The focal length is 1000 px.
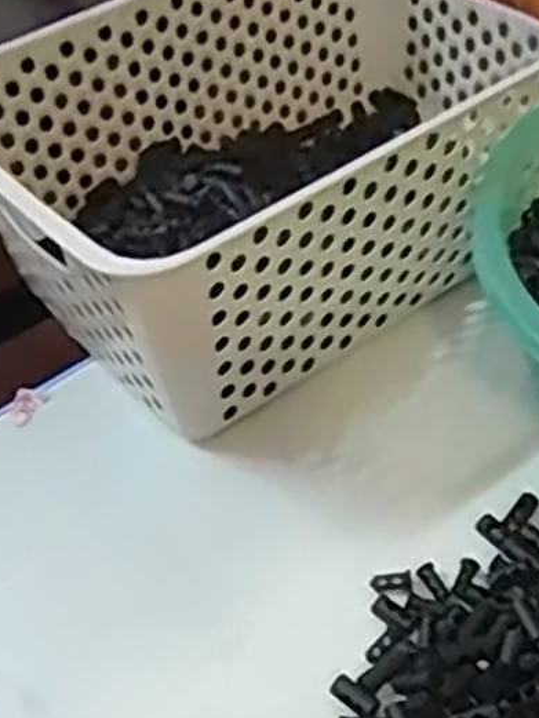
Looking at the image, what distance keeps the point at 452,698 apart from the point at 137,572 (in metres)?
0.140

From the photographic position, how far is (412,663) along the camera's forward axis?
35.9 cm

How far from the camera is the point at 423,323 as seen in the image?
49.8 cm

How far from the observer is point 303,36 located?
0.621 m

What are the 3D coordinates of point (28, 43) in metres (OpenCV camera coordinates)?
(-0.119, -0.154, 0.516)

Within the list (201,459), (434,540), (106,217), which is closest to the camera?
(434,540)

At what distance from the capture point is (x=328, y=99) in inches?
25.38

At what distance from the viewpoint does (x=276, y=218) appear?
394 millimetres

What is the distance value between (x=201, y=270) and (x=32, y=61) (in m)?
0.200

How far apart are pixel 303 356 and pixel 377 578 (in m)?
0.117

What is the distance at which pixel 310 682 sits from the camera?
356mm

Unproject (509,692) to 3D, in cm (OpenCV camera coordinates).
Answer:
(8.4, 11.7, 33.8)

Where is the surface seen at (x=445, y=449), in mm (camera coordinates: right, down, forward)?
(79, 41, 442)

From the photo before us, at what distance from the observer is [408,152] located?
424 mm

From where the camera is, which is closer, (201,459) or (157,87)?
(201,459)

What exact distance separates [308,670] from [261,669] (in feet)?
0.058

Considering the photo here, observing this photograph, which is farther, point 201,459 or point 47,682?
point 201,459

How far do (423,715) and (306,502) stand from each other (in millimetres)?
115

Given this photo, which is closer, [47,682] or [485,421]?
[47,682]

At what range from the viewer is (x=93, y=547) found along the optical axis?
0.416m

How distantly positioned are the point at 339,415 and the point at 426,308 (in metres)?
0.082

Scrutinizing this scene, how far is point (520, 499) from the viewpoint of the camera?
0.411 meters

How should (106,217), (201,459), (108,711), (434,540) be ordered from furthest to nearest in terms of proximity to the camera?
1. (106,217)
2. (201,459)
3. (434,540)
4. (108,711)
